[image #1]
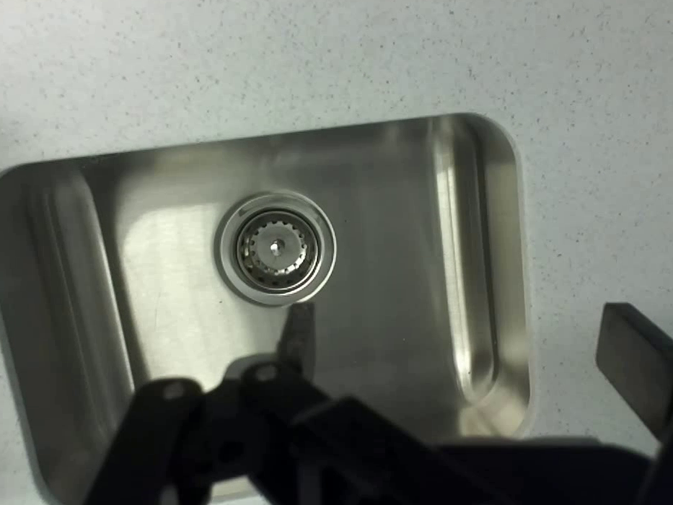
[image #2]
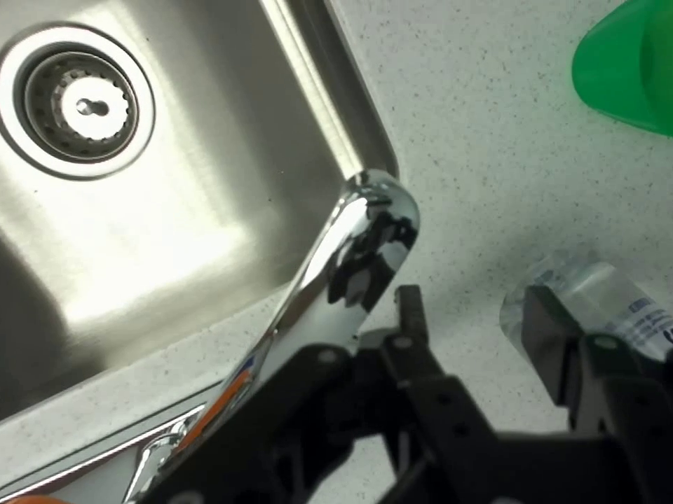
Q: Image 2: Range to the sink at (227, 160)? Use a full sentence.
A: The estimated depth of the sink at (227, 160) from the camera is 44.0 cm.
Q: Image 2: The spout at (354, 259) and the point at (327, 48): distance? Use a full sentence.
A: The vector from the spout at (354, 259) to the point at (327, 48) has a length of 28.2 cm.
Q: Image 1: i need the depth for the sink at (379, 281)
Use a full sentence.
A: The z-distance from the camera to the sink at (379, 281) is 55.0 cm.
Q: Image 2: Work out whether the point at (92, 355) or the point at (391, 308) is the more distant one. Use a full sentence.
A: Of the point at (92, 355) and the point at (391, 308), the one farther from the camera is the point at (92, 355).
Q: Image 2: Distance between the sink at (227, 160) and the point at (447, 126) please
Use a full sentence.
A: The sink at (227, 160) and the point at (447, 126) are 21.5 cm apart.
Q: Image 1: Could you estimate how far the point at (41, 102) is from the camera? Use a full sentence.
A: Looking through the camera, the point at (41, 102) is about 35.2 cm away.
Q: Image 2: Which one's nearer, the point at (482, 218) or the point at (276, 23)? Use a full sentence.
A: The point at (482, 218) and the point at (276, 23) differ in depth, and the closer of them is the point at (482, 218).
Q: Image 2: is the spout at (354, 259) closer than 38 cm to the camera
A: yes
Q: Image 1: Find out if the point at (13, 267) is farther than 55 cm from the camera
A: no
